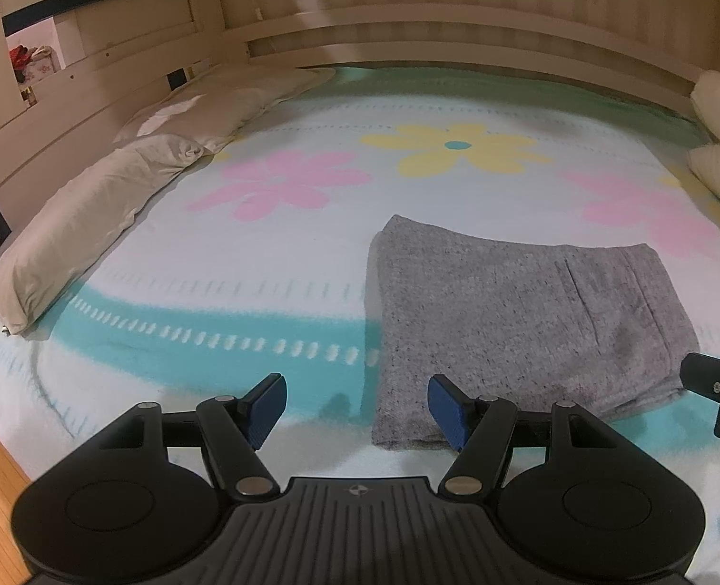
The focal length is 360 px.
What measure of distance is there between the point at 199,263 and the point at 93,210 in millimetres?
259

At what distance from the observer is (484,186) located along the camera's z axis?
0.470m

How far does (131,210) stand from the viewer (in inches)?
20.13

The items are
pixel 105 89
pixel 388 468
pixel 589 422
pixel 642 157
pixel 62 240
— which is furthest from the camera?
pixel 105 89

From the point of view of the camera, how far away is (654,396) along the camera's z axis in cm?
20.4

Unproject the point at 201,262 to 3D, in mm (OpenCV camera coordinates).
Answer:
(-201, -39, 413)

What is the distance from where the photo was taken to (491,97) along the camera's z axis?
75.8 cm

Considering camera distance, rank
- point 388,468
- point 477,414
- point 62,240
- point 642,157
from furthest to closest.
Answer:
point 642,157
point 62,240
point 388,468
point 477,414

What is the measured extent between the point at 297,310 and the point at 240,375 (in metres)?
0.086

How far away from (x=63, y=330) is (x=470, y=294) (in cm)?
50.9

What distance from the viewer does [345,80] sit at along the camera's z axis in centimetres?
95.3

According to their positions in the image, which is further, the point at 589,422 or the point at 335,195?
the point at 335,195

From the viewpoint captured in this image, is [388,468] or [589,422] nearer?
[589,422]

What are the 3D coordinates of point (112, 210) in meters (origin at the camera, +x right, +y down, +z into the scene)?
(-0.421, -0.142, 0.478)

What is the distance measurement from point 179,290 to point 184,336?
78mm

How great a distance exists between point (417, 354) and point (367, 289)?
104 mm

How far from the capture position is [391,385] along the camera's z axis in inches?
9.93

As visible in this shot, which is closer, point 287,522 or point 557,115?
point 287,522

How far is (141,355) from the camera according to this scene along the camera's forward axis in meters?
0.315

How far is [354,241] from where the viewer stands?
0.406 m

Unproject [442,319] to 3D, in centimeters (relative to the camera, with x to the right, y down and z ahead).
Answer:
(7.0, 2.3, 29.1)

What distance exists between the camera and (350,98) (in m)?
0.818

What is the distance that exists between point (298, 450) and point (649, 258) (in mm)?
422
